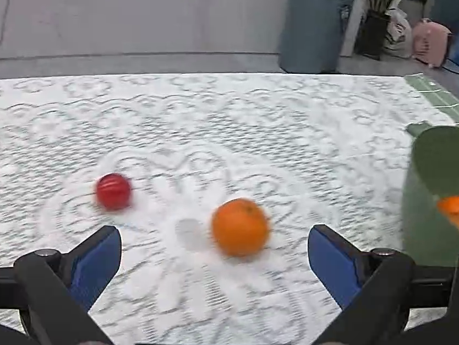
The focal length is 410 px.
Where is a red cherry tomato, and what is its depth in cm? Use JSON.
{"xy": [112, 188], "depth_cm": 32.1}
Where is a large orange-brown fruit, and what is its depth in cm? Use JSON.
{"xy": [240, 230], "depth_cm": 29.5}
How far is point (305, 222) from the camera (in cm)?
34.9
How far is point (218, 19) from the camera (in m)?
1.612
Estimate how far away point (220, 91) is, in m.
0.531
